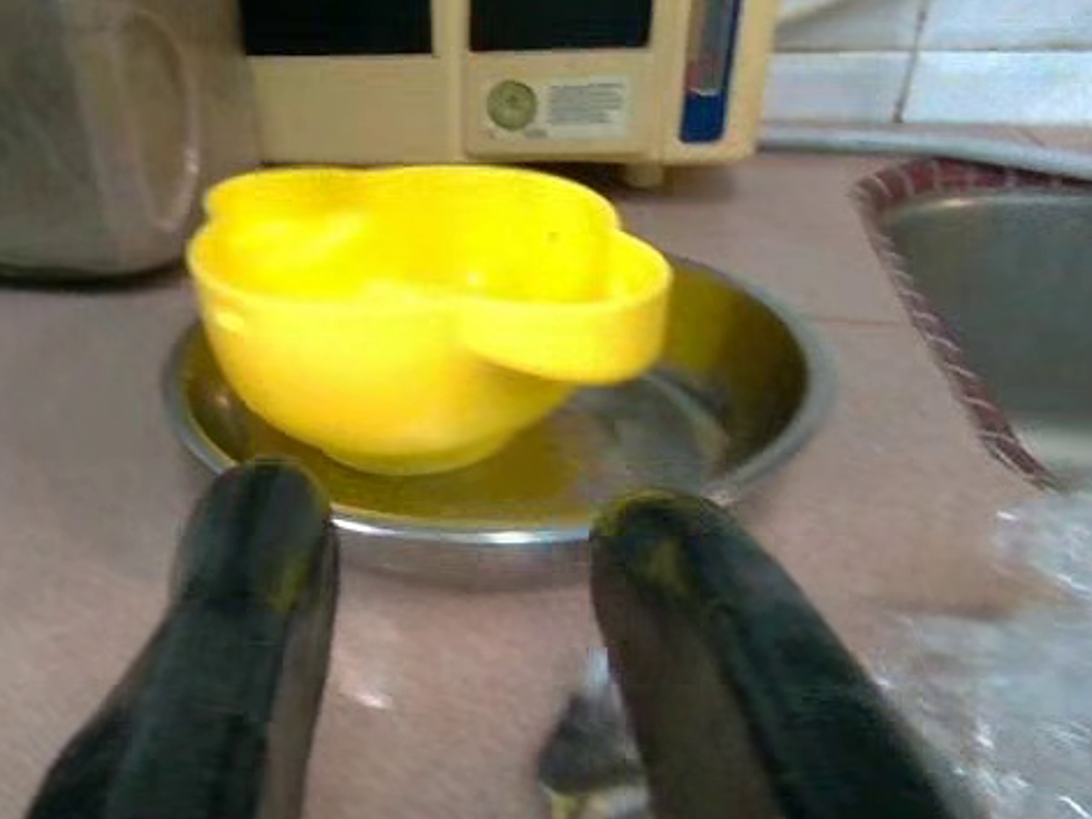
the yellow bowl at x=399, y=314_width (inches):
4.0
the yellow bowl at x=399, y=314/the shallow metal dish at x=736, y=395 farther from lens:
shallow metal dish
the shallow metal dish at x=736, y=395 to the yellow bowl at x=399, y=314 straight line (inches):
4.4
